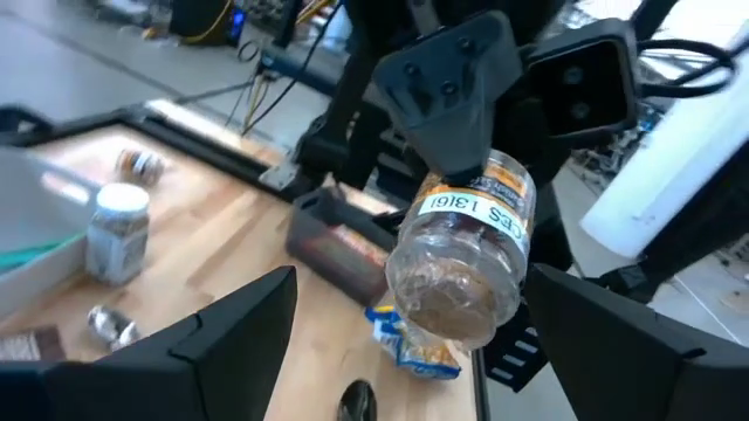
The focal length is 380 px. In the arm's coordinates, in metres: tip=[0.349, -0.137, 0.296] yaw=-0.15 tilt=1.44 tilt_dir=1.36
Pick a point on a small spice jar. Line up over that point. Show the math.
Small spice jar: at (118, 227)
Spot straight below the gripper: (412, 280)
Offset right in the image ≈ -0.202 m
Offset up in the image ≈ 0.243 m
Image right, in the arm's axes = (cos(yaw), sin(yaw)) = (cos(-0.15), sin(-0.15)) = (0.989, -0.149)
Image up, in the arm's axes = (-sin(yaw), cos(yaw)) = (0.149, 0.989)
Move = offset right × image right + offset up × image up = -0.202 × (0.989, -0.149) + 0.243 × (0.149, 0.989) = (-0.164, 0.270) m
Goal = tip + move = (0.349, -0.137) + (-0.164, 0.270) = (0.185, 0.133) m
Distance to move = √((-0.164)² + 0.270²) = 0.316 m
Already lined up (within 0.02 m)? 0.316 ≥ 0.02, so no
